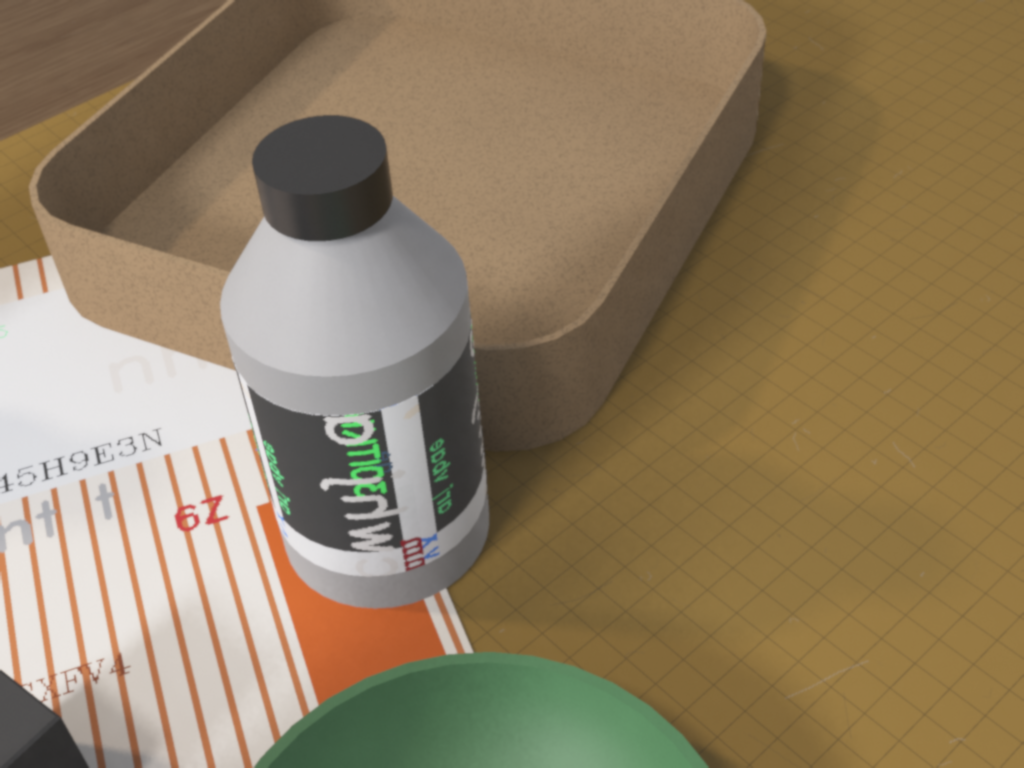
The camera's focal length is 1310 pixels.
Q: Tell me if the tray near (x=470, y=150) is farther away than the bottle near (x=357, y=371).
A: Yes
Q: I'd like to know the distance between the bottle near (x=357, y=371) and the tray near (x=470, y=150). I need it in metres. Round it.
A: 0.23 m
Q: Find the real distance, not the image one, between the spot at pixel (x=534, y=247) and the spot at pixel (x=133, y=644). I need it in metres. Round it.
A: 0.20 m
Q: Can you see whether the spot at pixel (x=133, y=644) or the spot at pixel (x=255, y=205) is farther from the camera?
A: The spot at pixel (x=255, y=205)
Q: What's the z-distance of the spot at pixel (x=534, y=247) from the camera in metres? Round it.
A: 0.47 m
